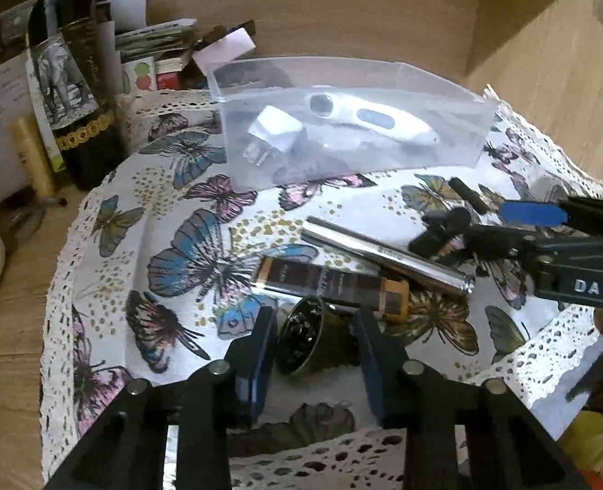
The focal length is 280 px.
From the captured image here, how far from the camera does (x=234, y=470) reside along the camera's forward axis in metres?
0.08

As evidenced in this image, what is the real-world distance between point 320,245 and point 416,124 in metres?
0.13

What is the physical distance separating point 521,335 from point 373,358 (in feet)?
0.36

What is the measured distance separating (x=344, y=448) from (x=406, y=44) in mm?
534

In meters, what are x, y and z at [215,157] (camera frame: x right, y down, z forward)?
(-0.075, -0.075, 0.226)

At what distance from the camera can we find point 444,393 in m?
0.06

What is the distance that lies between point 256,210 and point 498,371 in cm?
17.4

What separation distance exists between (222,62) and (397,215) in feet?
0.77

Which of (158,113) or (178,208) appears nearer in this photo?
(178,208)

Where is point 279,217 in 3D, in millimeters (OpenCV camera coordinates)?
(-14, -18, 178)

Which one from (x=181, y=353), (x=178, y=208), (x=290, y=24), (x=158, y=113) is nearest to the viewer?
(x=181, y=353)

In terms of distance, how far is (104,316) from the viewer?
116 mm

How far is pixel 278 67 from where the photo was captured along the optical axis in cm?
26.8

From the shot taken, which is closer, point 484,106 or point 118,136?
point 484,106

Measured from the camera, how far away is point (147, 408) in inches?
2.34

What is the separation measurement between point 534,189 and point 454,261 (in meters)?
0.21

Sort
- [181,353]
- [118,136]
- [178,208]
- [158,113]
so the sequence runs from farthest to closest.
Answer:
[158,113]
[118,136]
[178,208]
[181,353]

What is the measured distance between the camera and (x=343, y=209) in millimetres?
187

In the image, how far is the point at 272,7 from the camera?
0.29 meters

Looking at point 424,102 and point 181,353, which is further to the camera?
point 424,102

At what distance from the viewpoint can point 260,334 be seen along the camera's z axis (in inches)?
3.76

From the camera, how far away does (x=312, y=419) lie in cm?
9.6

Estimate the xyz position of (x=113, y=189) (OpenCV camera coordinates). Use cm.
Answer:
(-16.2, -4.7, 19.8)
